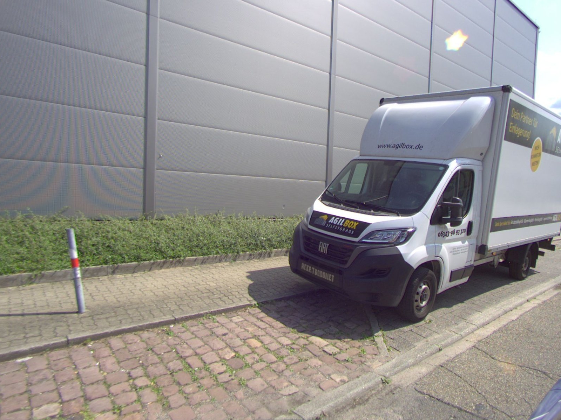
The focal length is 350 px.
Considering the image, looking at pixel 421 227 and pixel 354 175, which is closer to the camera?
pixel 421 227

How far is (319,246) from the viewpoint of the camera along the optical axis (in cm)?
469

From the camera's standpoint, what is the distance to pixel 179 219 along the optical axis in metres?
7.56

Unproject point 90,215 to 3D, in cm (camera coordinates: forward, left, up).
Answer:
(669, 355, -9)

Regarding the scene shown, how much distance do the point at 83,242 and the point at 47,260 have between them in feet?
2.19

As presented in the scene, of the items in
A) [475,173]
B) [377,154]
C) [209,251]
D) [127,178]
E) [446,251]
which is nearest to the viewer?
[446,251]

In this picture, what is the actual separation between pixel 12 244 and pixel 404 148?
5.99 m

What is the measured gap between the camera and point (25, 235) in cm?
551

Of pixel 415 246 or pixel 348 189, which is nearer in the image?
pixel 415 246

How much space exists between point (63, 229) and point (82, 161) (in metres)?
1.29

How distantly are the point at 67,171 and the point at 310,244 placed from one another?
471 centimetres

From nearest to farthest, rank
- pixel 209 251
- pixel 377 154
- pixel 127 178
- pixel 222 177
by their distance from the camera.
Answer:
pixel 377 154
pixel 209 251
pixel 127 178
pixel 222 177

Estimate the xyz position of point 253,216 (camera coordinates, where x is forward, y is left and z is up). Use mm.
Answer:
(8537, 642, -163)

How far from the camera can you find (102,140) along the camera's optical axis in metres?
6.74

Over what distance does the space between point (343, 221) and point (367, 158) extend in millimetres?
1595

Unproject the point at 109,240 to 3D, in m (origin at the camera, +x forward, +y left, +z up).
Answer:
(5.78, 2.78, -0.49)

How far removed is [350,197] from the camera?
520 cm

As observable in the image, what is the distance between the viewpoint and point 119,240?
19.4 ft

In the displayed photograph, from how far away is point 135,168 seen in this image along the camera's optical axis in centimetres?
712

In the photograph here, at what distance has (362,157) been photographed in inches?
225

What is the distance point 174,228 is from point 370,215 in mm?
4071

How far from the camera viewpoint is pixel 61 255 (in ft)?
17.6

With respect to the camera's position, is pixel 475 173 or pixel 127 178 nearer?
pixel 475 173
